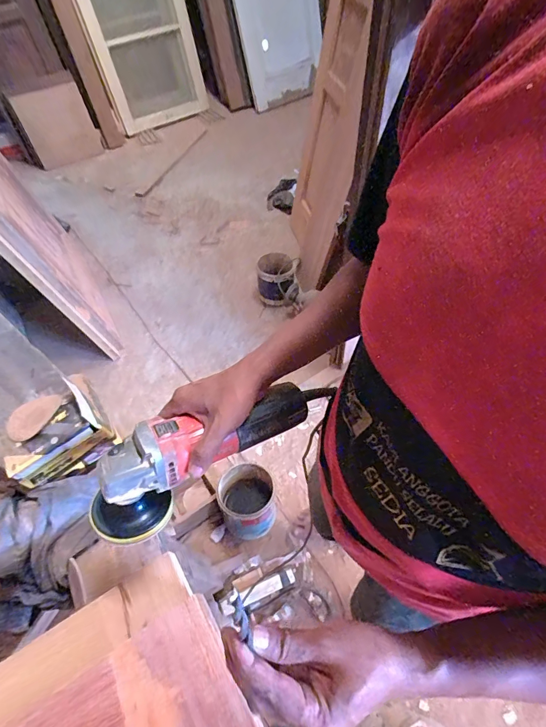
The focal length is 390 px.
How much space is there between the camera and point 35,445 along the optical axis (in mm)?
585

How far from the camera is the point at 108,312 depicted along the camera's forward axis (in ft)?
6.76

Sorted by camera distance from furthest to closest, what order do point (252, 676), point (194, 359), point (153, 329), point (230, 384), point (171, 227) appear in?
point (171, 227) > point (153, 329) > point (194, 359) > point (230, 384) > point (252, 676)

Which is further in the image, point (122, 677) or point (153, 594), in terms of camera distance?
point (153, 594)

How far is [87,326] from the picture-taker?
1754 millimetres

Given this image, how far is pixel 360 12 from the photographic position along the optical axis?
5.030ft

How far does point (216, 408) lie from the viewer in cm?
40.7

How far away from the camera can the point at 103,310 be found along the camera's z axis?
204.5 cm

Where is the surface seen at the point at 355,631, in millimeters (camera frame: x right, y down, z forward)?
(64, 209, 301)

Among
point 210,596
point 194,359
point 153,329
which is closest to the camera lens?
point 210,596

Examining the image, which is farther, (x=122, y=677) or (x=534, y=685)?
(x=122, y=677)

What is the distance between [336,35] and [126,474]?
6.771ft

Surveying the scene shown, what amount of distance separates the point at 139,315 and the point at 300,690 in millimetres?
2053

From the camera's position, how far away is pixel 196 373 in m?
1.81

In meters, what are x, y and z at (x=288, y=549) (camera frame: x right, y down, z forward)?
(0.053, 0.641, 1.333)

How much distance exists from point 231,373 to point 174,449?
98 mm

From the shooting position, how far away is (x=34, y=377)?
747mm

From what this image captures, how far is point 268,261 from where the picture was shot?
2.04 metres

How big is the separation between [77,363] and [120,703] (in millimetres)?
1675

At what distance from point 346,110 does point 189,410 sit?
5.329 feet

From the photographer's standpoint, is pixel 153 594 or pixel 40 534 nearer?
pixel 153 594

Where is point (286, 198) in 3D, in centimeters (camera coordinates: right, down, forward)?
(9.4, -112.6, 263.9)

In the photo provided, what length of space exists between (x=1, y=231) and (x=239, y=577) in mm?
1429
